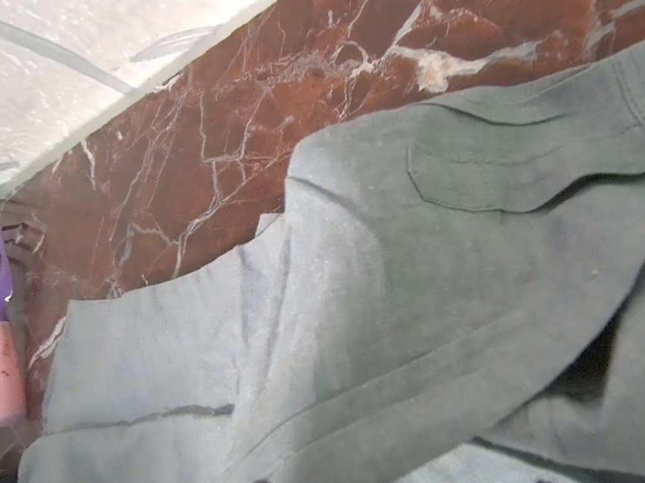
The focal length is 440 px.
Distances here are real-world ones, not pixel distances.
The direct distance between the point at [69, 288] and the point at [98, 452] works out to 16.3 cm.
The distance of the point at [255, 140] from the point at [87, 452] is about 27.5 cm.
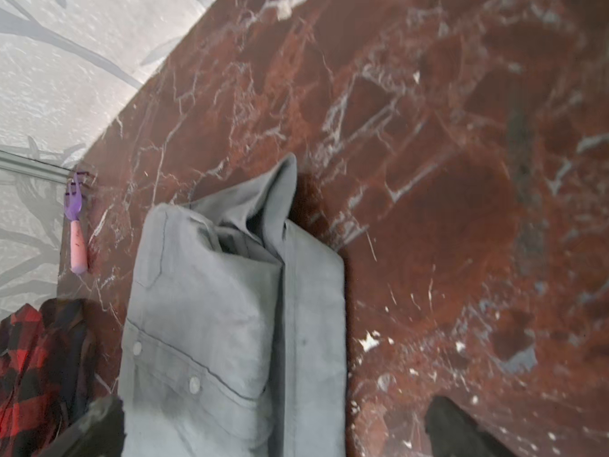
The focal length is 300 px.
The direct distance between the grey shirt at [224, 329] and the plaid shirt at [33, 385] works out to 38.8 cm.
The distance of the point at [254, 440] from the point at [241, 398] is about 2.6 cm.
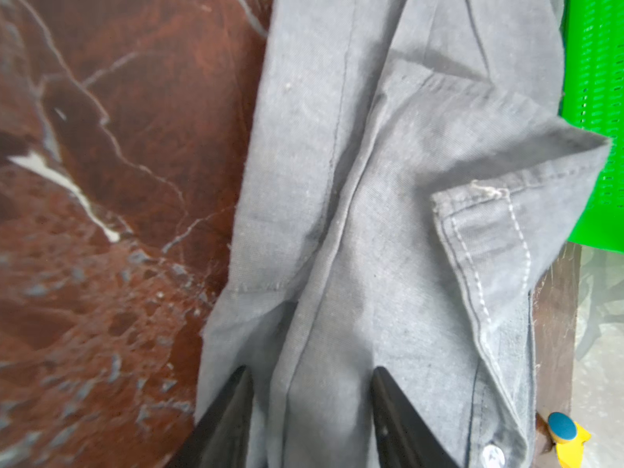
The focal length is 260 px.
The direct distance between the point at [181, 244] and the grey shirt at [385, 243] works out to 7.0 cm.
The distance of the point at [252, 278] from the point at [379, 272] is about 4.6 cm.
